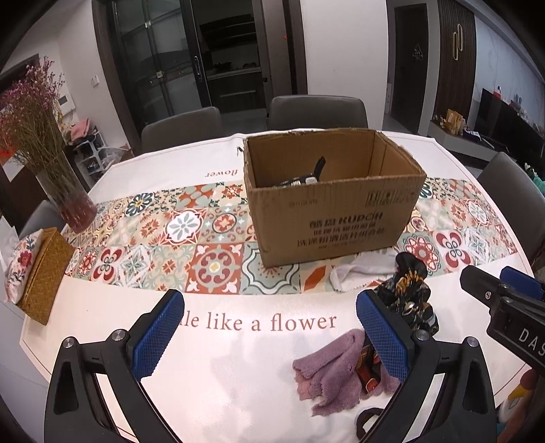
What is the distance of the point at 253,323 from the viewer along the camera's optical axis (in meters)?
0.272

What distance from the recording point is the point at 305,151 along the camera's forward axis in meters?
0.333

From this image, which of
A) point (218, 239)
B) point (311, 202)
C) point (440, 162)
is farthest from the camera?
point (440, 162)

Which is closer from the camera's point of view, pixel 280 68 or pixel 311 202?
pixel 311 202

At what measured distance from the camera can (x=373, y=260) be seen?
1.020 feet

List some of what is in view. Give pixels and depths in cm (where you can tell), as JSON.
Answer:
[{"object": "purple fuzzy cloth", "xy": [327, 371], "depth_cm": 20.2}, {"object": "dark floral scarf", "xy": [407, 300], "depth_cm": 22.6}, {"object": "floral pouch", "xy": [24, 265]}, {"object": "black-and-white mitt", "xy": [307, 177]}, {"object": "open cardboard box", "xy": [336, 218], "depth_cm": 25.2}, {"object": "white cloth", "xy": [361, 271], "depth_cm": 29.3}]

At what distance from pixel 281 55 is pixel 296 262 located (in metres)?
1.571

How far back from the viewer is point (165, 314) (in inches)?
3.40

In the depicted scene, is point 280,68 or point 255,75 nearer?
point 280,68

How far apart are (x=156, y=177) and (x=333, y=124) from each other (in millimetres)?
645

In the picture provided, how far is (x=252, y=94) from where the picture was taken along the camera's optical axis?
9.460 feet

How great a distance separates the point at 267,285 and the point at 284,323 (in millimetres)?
66

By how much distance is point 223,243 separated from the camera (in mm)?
372

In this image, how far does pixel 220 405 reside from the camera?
19.5cm

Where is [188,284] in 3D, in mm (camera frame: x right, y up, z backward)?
(-135, -87, -322)

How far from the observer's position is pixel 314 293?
292mm

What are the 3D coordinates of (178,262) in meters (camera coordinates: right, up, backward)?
(-0.168, -0.056, -0.355)

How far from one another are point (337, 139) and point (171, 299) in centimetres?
33.7
